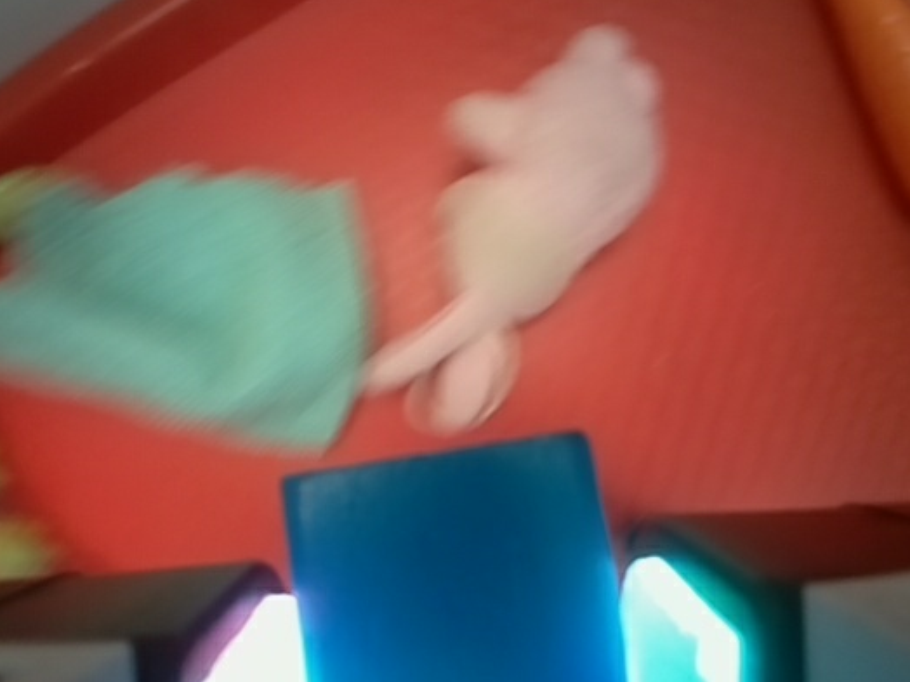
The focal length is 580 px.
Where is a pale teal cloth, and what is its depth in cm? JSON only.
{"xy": [190, 297], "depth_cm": 13.1}
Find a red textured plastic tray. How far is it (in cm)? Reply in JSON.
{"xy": [780, 347], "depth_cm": 16.3}
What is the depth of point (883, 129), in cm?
14.6
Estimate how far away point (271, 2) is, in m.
0.146
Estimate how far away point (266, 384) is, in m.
0.132
